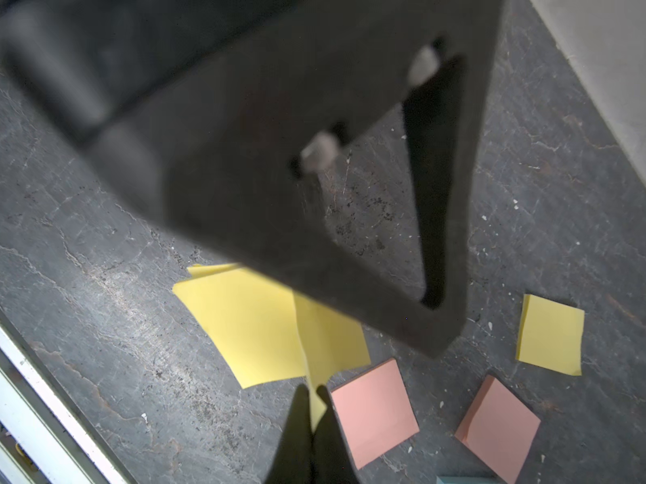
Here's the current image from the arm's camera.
Q1. How far back from the spot at pixel x=80, y=280 is the spot at pixel x=546, y=107 along the optical axis?
A1. 153 mm

Q2. Can you measure the spot at pixel x=275, y=413 to the spot at pixel x=546, y=107?
A2. 502 mm

Q3. What distance is there between the spot at pixel x=493, y=105 and the spot at pixel x=80, y=280?
A3. 498 mm

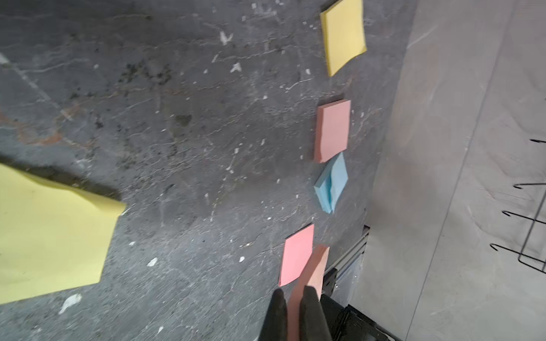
Q4. How far back from the spot at pixel x=74, y=269 is the crumpled blue page at pixel x=332, y=183 along the optical axis?
A4. 233 mm

Q5. Can you measure the spot at pixel x=74, y=269 to the crumpled blue page at pixel x=332, y=183?
A5. 323 mm

Q6. What distance is there between the spot at pixel x=408, y=219 and the spot at pixel x=428, y=284?
A6. 166 mm

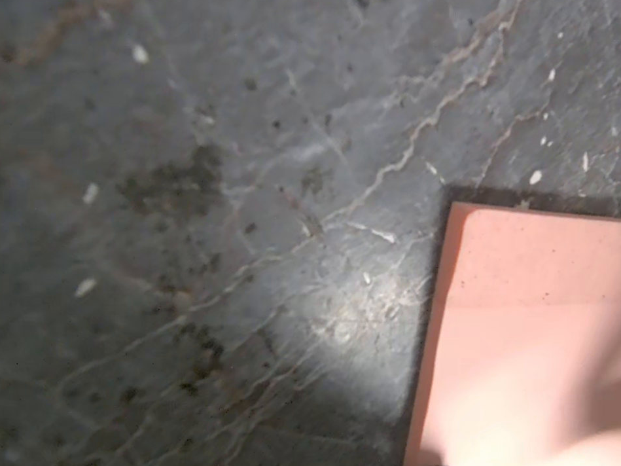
Q7. Can you measure the top pink page at pixel x=550, y=393 to the spot at pixel x=527, y=110?
A7. 60 mm

Q8. What distance is there between the spot at pixel x=447, y=197 and the spot at pixel x=194, y=444?
A8. 56 mm

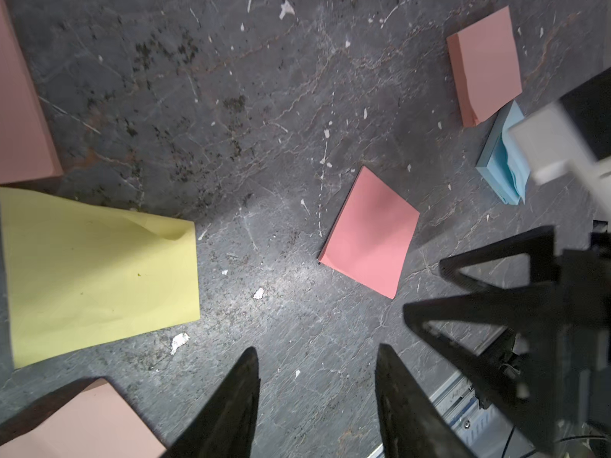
Q9. Can you measure the spot at pixel x=149, y=375 to the creased yellow page at pixel x=98, y=270?
A9. 64 mm

Q10. What distance is there between the spot at pixel x=137, y=362 and the spot at pixel x=315, y=95?
A10. 182 mm

